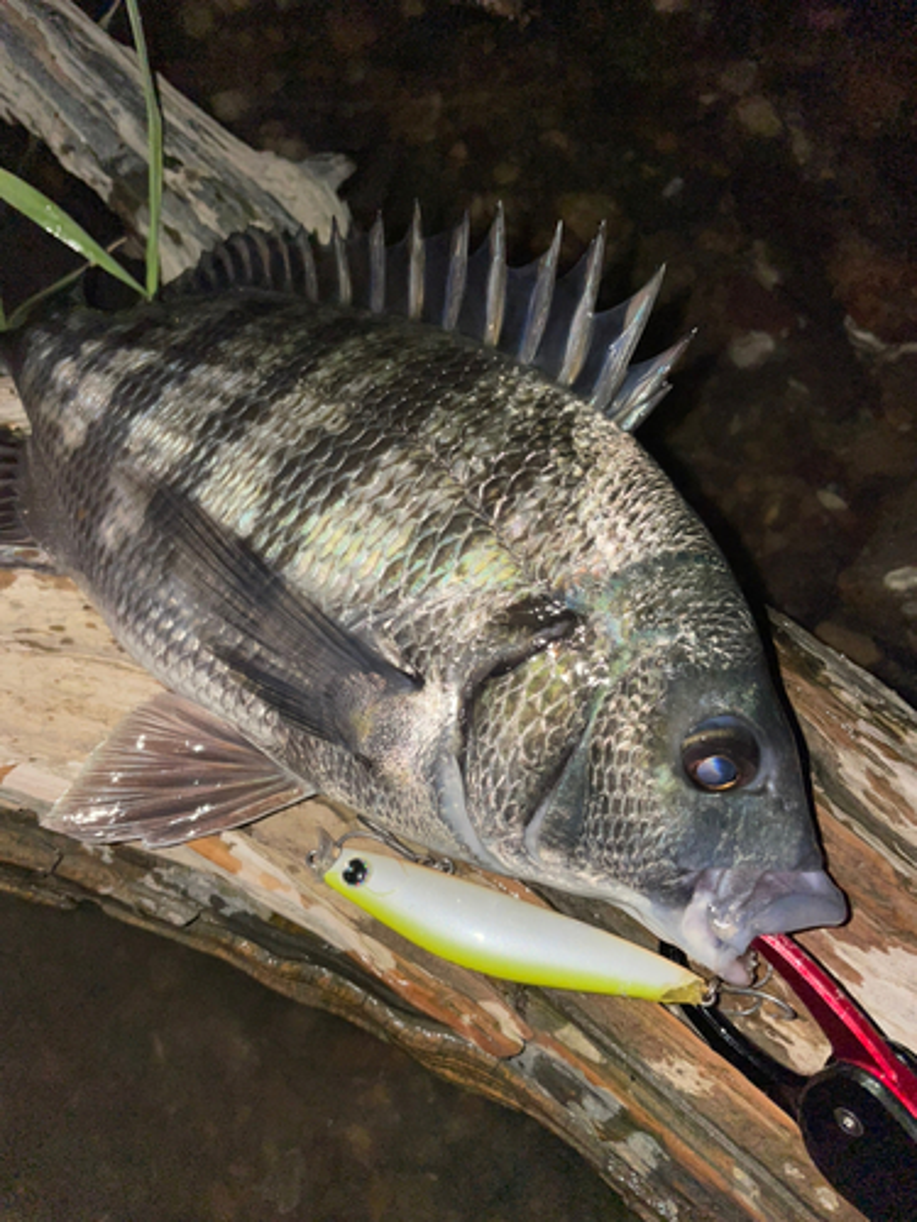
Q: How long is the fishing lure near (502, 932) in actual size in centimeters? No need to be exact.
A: 9
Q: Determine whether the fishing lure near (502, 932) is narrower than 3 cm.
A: yes
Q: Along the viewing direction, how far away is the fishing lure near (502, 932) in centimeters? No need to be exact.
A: 23
